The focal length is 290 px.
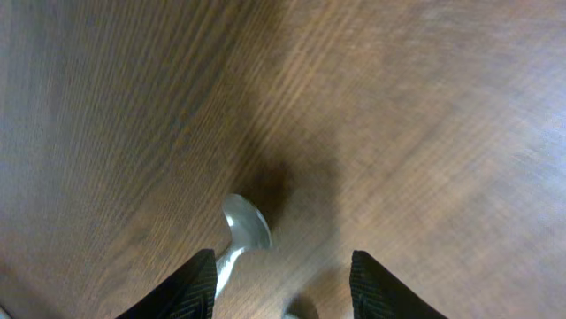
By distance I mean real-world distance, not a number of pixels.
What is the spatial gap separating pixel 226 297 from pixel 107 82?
129 millimetres

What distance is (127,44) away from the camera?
5.27 inches

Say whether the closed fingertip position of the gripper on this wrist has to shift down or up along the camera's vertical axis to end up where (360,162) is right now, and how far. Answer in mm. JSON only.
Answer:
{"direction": "up", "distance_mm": 33}

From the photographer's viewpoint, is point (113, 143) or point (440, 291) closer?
point (440, 291)

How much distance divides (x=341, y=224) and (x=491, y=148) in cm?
5.8

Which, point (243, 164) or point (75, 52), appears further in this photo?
point (75, 52)

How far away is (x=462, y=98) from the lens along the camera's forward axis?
88mm

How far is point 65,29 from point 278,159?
0.132 meters

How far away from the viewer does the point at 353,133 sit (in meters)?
0.104

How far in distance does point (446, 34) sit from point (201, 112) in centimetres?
9.7

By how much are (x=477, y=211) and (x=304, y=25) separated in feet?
0.283

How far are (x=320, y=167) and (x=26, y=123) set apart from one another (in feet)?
0.647

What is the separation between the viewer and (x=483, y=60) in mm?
83

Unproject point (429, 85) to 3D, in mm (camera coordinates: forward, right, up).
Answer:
(91, 47, 23)

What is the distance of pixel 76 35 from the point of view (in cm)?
14.5

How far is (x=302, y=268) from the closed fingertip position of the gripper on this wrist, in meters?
0.040

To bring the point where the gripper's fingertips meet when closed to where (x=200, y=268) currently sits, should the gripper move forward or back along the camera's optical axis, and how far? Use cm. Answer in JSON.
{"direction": "back", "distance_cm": 1.7}

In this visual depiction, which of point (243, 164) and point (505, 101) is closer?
point (505, 101)

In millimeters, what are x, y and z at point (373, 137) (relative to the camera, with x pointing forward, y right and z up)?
(102, 33, 7)

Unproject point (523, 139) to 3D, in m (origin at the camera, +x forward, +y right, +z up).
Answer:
(0.085, 0.072, 0.006)

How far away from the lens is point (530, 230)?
3.57 inches

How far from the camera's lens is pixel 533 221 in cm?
9.0

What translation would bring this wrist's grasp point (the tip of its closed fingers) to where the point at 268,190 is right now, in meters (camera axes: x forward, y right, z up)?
(0.031, -0.005, 0.021)

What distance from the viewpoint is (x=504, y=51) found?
3.18 inches

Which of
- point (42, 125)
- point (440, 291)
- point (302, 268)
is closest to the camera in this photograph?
point (440, 291)

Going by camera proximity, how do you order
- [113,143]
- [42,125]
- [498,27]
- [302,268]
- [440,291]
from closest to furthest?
1. [498,27]
2. [440,291]
3. [302,268]
4. [113,143]
5. [42,125]

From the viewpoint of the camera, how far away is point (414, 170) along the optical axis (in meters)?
0.100
